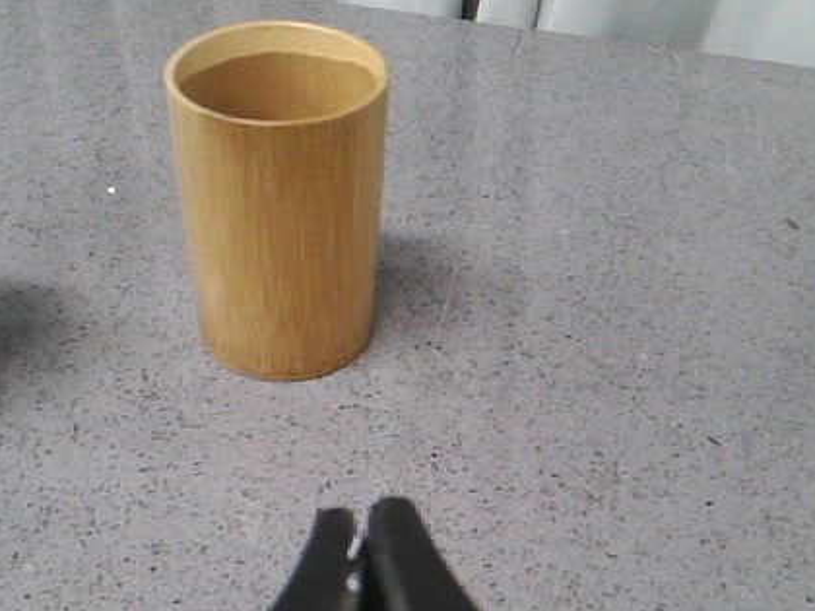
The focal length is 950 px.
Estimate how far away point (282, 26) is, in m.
0.378
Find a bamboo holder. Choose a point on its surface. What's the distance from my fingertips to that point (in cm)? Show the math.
Where the fingertips would meet: at (387, 577), depth ≈ 11.7 cm
Bamboo holder: at (276, 99), depth ≈ 39.3 cm
Forward = object depth − fingertip depth = 39.3 − 11.7 = 27.6 cm
Right of the fingertips ≈ -3.8 cm
Down from the fingertips ≈ -12.0 cm
Total distance = √(forward² + right² + down²) = √(27.6² + (-3.8)² + (-12.0)²) = 30.3 cm
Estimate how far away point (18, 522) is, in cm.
35.4
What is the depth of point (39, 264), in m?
0.464
